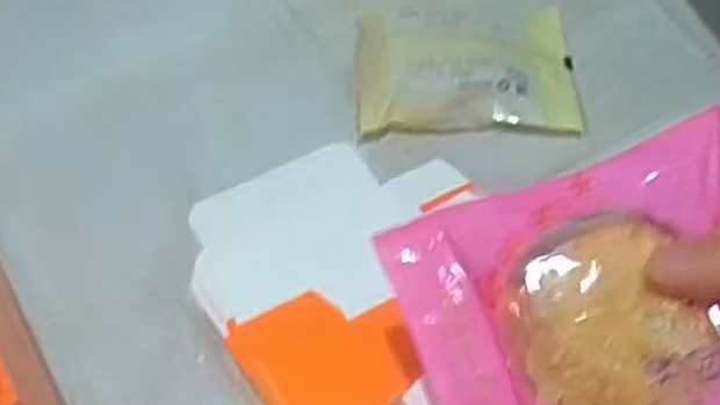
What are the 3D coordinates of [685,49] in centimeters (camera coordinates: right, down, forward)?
(19.8, -9.3, 50.3)

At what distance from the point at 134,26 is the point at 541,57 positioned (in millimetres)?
257

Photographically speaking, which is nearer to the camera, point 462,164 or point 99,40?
point 462,164

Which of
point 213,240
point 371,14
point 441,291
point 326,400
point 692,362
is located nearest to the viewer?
point 692,362

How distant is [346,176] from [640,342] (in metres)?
0.232

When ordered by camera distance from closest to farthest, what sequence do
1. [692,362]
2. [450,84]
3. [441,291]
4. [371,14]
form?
[692,362] < [441,291] < [450,84] < [371,14]

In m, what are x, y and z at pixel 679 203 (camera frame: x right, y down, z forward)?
(0.099, 0.000, 0.254)

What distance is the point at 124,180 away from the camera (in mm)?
478

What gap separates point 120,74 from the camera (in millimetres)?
528

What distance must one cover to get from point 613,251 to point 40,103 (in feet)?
1.233

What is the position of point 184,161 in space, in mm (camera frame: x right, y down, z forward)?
(-97, -22, 483)

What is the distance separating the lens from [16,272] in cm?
43.8

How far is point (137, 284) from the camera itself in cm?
43.5

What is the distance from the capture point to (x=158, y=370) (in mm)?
408

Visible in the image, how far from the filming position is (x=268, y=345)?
37.0cm

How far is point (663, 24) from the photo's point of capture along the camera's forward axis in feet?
1.696

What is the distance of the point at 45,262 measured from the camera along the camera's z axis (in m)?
0.442

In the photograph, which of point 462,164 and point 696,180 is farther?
point 462,164

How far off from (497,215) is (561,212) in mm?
22

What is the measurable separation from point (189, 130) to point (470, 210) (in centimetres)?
25.7

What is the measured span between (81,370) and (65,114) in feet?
0.553

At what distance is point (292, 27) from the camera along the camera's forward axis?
534 mm
